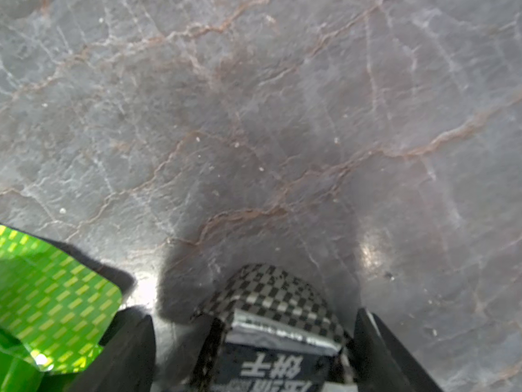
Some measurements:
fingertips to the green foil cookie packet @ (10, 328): 71 mm
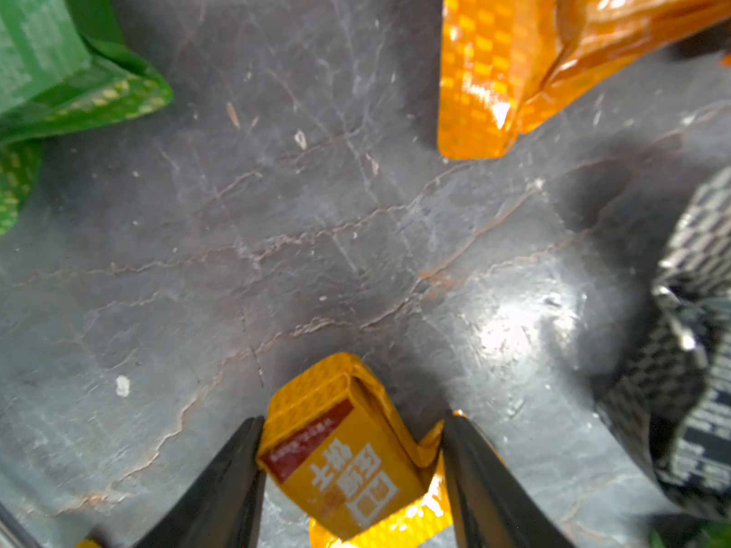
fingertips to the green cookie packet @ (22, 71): 129 mm
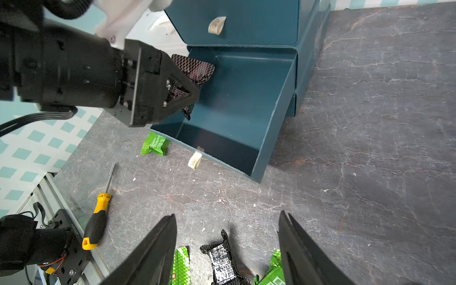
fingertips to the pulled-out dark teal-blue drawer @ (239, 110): 200 mm
